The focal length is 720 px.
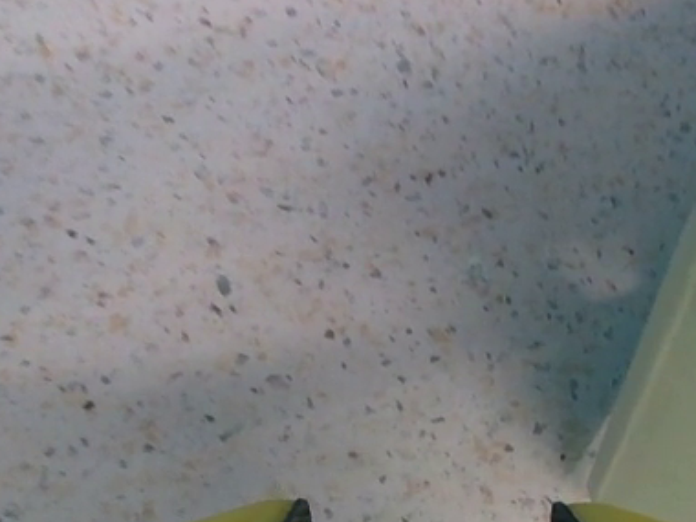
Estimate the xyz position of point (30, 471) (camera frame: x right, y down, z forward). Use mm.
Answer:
(-69, 46, 163)

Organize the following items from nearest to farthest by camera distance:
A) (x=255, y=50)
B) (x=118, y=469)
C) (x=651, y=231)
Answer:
(x=118, y=469)
(x=651, y=231)
(x=255, y=50)

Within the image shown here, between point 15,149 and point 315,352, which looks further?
point 15,149

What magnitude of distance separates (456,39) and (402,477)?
0.131m

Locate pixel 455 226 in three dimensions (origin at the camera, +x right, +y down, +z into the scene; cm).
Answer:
(2.9, -0.9, 18.9)

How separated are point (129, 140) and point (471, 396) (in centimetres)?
11.5

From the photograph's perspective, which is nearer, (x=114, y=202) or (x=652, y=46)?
(x=114, y=202)

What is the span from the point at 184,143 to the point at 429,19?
84 millimetres

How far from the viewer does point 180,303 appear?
0.180 meters

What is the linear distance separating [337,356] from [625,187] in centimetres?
9.4

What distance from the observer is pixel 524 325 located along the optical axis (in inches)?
6.96

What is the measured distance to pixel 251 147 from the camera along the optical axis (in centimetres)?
20.0

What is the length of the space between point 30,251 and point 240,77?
2.91 inches

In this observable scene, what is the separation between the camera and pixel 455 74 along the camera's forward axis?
21.1 centimetres

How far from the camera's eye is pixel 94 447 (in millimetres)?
165

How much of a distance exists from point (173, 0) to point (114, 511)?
14.7cm

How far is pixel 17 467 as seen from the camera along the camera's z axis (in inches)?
6.43

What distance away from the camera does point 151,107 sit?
206mm

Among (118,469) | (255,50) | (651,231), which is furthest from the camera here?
(255,50)

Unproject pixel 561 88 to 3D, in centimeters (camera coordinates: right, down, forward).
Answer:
(6.4, -5.2, 20.9)

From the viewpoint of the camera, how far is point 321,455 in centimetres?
16.4

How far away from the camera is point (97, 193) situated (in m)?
0.194

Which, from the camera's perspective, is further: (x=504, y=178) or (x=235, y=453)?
(x=504, y=178)
